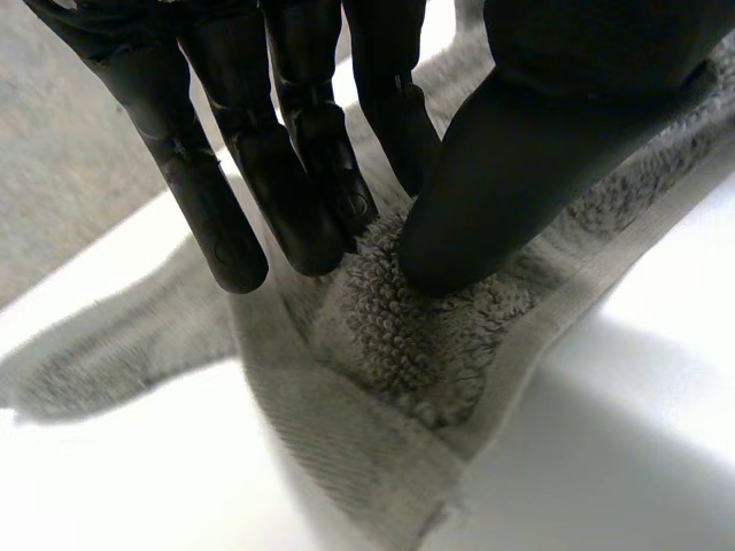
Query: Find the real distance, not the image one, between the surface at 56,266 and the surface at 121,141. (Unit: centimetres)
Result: Just about 16.7 cm.
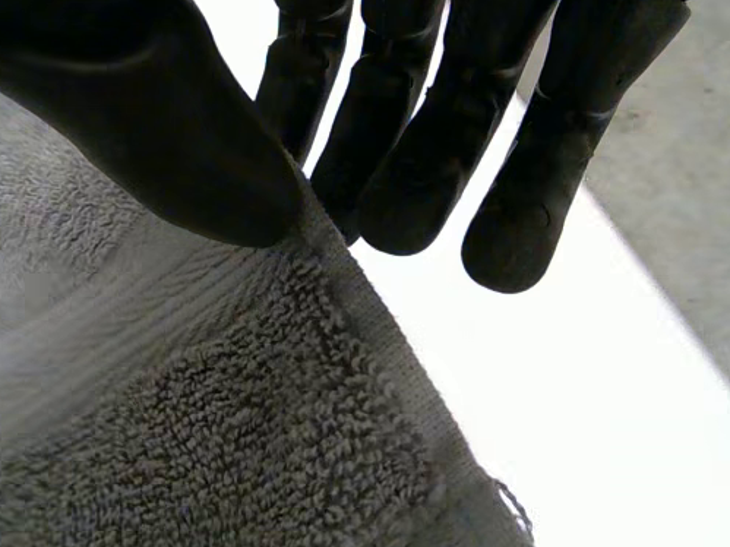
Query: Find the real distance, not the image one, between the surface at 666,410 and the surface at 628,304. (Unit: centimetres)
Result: Just about 10.5 cm.
